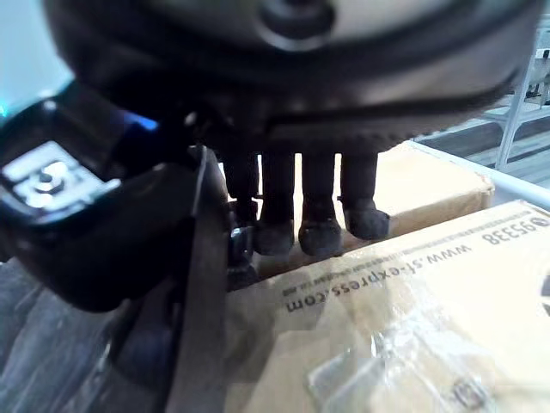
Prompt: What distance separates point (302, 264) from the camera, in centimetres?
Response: 13.2

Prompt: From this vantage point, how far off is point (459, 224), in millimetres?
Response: 155

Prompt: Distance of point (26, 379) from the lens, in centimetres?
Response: 9.5

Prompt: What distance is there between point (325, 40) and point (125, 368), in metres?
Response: 0.087

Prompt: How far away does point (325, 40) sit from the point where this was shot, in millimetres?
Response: 45

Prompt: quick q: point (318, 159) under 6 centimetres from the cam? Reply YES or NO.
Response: NO

